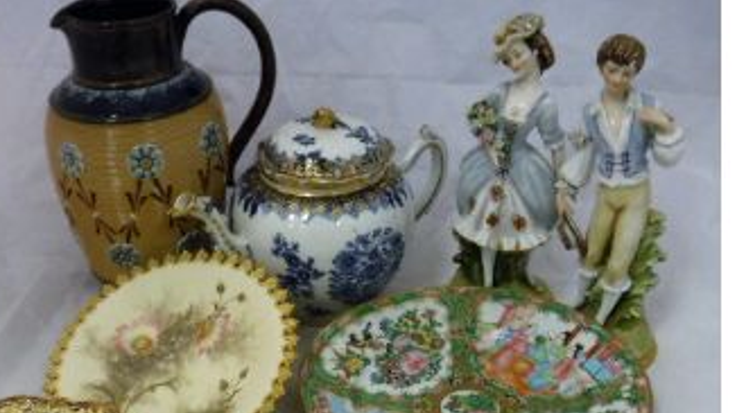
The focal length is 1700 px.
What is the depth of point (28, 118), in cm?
148.4
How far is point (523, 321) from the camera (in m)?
1.175
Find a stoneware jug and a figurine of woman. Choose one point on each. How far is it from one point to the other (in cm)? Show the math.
Stoneware jug: at (141, 122), depth ≈ 118.1 cm
Figurine of woman: at (512, 163), depth ≈ 112.8 cm
Gap in the image plane ≈ 25.1 cm
Depth gap = 118.1 − 112.8 = 5.3 cm
Total distance = √(gap in the image plane² + depth gap²) = √(25.1² + 5.3²) = 25.7 cm
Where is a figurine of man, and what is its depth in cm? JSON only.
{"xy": [618, 170], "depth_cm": 109.5}
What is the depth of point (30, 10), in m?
1.434
